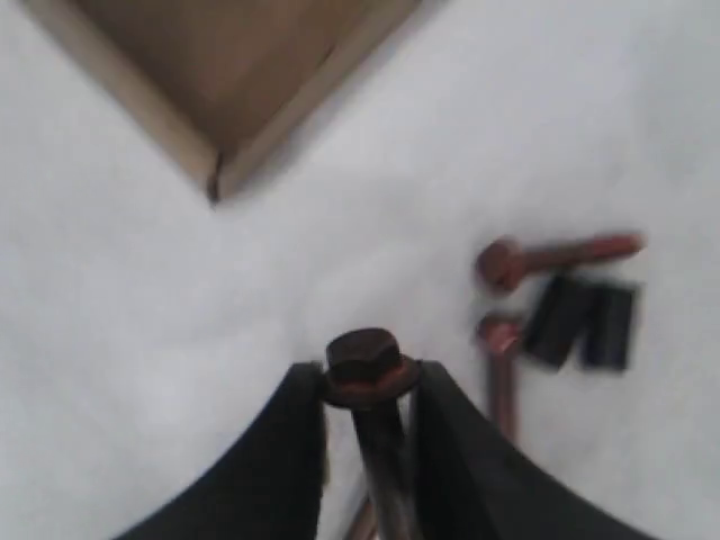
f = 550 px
Which has more distance from the camera: the copper-coloured bolt at 362,365 or pixel 264,242?
pixel 264,242
Guess how far pixel 242,453 is from the lens. Give it in m. Leave out the unit.
0.080
What distance separates pixel 107,392 from the camera in m? Leave out the unit.
0.188
